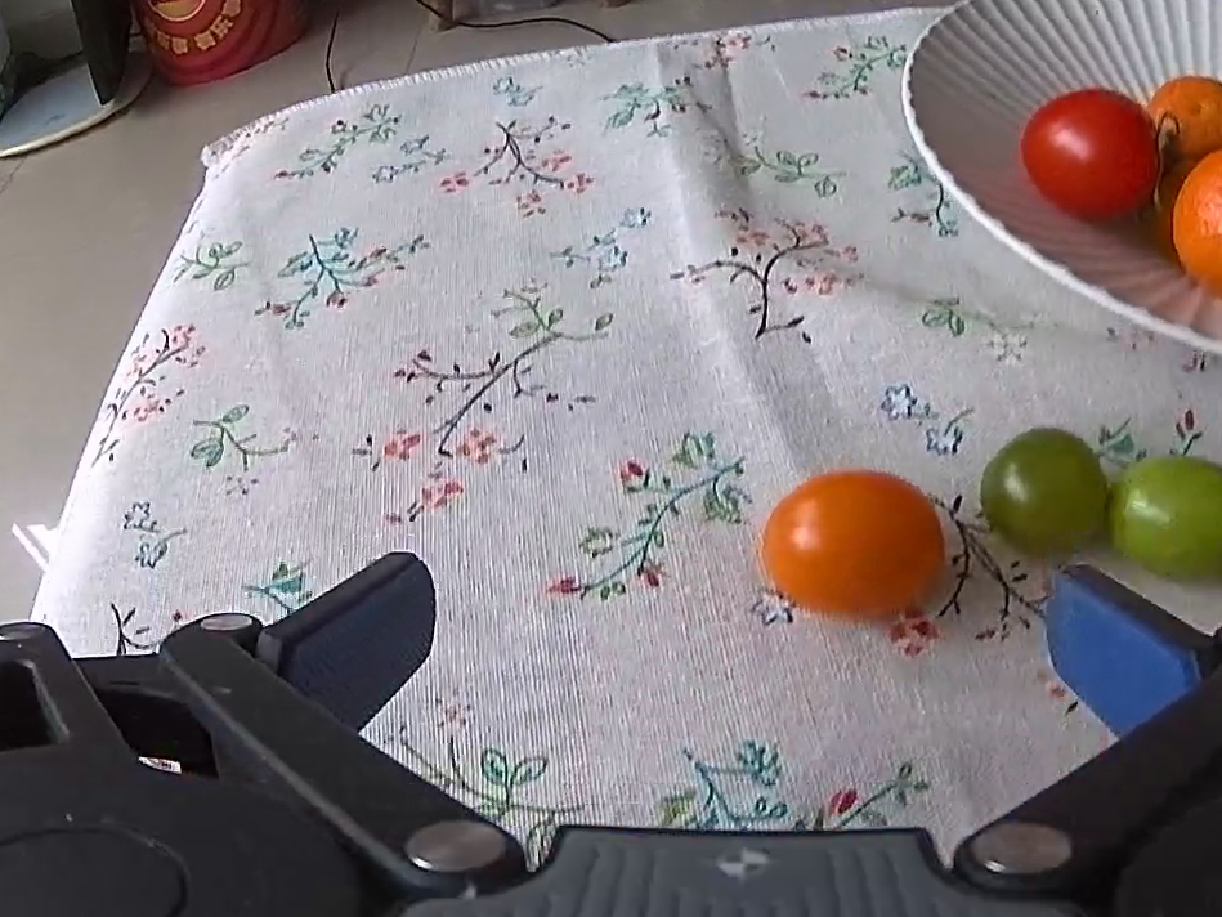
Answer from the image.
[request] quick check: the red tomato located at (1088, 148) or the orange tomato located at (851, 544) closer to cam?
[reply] orange tomato
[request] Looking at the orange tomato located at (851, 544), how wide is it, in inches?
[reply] 1.4
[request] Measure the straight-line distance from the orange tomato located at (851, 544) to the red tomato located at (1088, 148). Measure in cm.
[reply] 12.3
